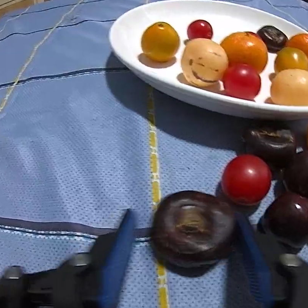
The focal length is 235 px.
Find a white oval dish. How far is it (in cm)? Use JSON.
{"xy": [226, 13], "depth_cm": 29.1}
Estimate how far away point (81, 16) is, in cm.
33.2
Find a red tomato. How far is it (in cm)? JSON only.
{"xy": [246, 179], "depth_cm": 12.3}
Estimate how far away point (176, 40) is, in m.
0.20
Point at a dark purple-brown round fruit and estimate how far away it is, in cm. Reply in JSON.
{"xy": [194, 228], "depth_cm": 10.4}
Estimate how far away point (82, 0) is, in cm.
40.8
